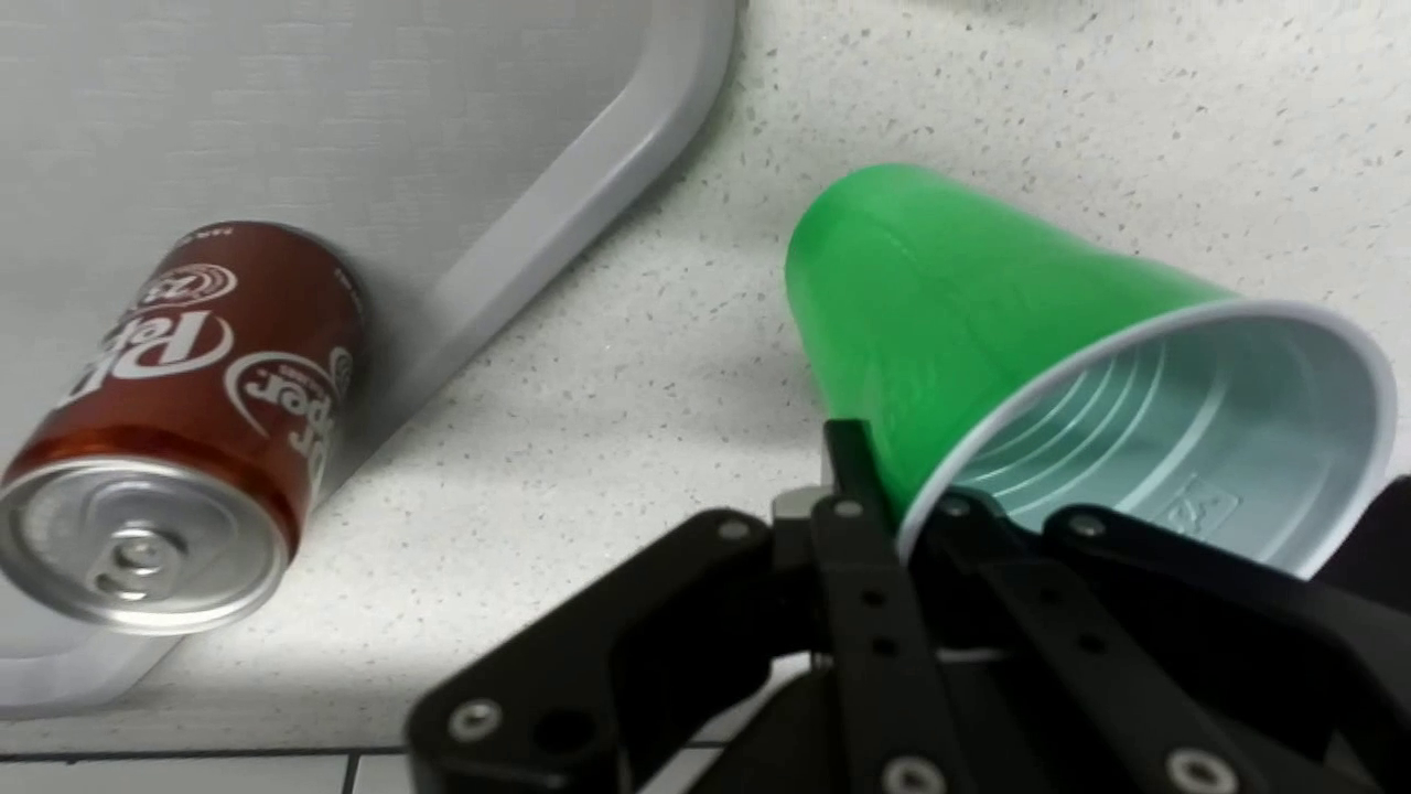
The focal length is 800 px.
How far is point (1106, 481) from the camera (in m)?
0.19
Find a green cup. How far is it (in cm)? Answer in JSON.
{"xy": [1143, 378], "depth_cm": 18.1}
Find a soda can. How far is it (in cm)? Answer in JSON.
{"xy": [159, 486], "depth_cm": 16.2}
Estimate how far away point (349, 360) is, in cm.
23.6
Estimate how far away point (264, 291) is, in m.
0.21
